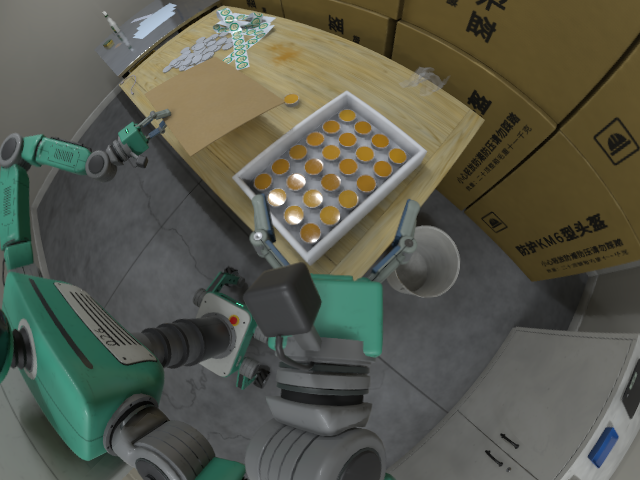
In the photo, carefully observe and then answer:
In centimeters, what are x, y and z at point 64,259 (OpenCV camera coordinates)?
(-244.8, 18.7, 156.3)

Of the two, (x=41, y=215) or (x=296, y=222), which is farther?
(x=41, y=215)

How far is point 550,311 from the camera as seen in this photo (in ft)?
3.838

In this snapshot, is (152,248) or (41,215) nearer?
(152,248)

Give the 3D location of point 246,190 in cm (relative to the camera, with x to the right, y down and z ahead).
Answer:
(-18.2, -12.3, 60.6)

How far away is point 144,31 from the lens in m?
1.039

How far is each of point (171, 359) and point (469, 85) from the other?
131.4cm

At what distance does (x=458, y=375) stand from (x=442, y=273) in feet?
2.126

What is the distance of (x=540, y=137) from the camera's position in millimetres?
611

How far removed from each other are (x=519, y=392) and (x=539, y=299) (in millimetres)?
752

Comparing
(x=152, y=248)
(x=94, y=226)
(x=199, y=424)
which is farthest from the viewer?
(x=94, y=226)

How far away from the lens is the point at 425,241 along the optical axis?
1.172 metres

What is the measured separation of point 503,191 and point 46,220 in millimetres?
4095

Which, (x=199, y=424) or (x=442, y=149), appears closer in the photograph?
(x=442, y=149)

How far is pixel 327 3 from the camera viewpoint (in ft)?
2.518

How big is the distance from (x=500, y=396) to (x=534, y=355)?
260 mm

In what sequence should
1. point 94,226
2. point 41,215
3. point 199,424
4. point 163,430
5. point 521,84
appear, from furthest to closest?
point 41,215, point 94,226, point 199,424, point 521,84, point 163,430

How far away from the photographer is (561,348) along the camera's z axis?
69.5 centimetres

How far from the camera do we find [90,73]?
5.017 feet

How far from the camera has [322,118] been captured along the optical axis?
0.676m

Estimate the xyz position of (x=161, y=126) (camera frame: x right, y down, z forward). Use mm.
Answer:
(-404, -289, 519)

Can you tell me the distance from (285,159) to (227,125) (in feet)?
0.638

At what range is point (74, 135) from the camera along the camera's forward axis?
6.013ft
